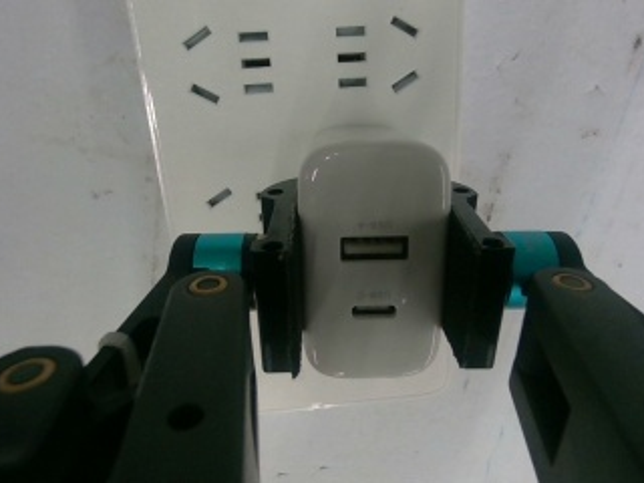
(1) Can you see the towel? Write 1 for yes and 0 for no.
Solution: 0
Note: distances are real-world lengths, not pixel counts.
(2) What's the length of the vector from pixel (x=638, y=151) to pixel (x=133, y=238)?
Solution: ~188 mm
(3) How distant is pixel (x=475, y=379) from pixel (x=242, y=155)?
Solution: ~138 mm
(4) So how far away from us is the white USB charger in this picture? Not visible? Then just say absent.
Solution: ~82 mm
